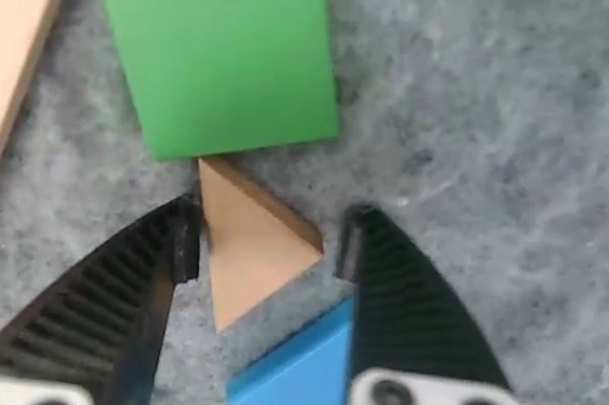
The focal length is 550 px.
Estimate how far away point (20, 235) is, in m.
0.12
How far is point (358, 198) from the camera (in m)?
0.12
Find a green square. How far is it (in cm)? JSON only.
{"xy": [221, 30], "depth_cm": 9.5}
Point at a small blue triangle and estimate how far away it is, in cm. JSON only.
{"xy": [301, 375], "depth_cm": 13.4}
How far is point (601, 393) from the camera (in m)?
0.14
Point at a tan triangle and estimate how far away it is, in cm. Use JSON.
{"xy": [263, 245], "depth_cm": 11.7}
